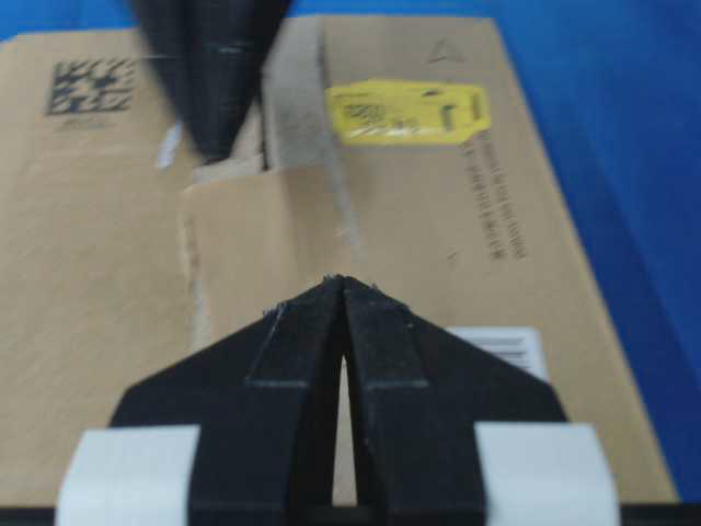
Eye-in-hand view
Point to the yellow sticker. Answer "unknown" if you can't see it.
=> (405, 110)
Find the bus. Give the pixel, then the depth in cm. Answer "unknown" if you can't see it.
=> unknown
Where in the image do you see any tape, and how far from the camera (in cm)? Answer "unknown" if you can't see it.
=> (257, 242), 23.0 centimeters
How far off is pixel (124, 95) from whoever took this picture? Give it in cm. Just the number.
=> 26.9
